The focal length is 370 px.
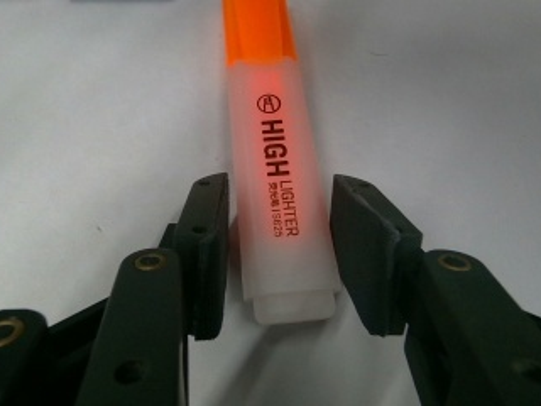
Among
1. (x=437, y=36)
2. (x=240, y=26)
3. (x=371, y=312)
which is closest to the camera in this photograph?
(x=371, y=312)

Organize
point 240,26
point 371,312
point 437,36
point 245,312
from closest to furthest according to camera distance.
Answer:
1. point 371,312
2. point 245,312
3. point 240,26
4. point 437,36

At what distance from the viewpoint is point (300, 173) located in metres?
0.096

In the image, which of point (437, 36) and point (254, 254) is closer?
point (254, 254)

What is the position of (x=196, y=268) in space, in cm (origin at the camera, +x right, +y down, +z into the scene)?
(-1.5, 1.3, 7.4)

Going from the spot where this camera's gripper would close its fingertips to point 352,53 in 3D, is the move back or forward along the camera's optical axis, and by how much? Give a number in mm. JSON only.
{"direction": "forward", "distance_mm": 29}

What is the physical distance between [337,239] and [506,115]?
0.297 ft

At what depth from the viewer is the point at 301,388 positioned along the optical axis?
96mm

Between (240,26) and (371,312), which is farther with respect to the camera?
(240,26)

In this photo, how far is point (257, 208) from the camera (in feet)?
0.304

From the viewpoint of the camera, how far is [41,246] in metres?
0.105

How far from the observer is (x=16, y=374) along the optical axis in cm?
4.9

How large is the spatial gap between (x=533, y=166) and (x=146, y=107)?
0.443ft

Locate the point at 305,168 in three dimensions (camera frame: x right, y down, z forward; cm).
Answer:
(0.9, -0.9, 9.7)

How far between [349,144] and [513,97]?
6.7 centimetres

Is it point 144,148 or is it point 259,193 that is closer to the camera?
point 259,193

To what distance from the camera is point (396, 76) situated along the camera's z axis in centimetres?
13.9

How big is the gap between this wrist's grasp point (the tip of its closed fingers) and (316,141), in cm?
3.2

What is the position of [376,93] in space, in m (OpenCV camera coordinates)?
(0.039, -0.040, 0.135)

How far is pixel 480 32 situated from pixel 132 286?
0.532 feet

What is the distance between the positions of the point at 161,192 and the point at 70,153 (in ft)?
0.113

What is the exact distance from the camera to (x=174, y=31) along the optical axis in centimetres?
14.0

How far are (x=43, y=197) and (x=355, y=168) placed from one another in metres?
0.101

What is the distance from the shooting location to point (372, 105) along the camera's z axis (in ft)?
0.437

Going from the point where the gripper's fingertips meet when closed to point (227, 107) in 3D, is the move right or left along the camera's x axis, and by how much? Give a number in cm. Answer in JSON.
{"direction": "left", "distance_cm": 2.1}

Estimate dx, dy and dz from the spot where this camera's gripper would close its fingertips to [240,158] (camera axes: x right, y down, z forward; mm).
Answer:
(-13, -18, -15)

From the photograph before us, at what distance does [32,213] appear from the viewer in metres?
0.108
